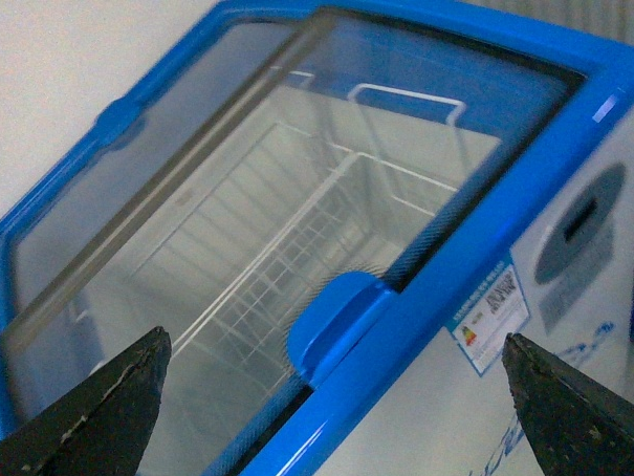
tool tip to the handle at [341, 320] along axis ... 3.9 in
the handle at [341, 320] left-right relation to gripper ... Right
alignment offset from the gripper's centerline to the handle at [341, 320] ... Right: 0.6 in; down: 2.8 in
